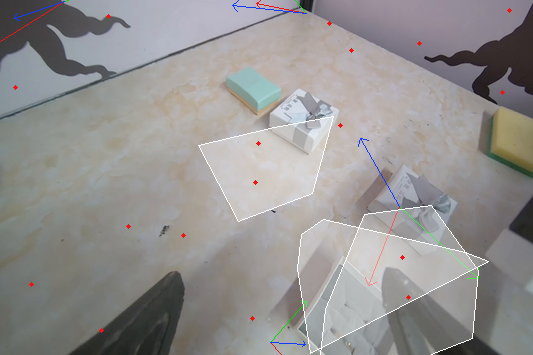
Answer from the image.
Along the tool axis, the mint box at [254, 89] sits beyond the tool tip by 28.3 cm.
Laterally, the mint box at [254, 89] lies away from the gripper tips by 4.2 cm left.
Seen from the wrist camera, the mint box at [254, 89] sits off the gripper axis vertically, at 4.0 cm up.
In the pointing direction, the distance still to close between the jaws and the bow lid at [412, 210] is 12.8 cm.
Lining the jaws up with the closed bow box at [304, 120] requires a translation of 3.2 cm right and 1.0 cm up.
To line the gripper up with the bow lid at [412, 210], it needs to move 14.9 cm right.
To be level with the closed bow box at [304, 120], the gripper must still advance 22.0 cm.
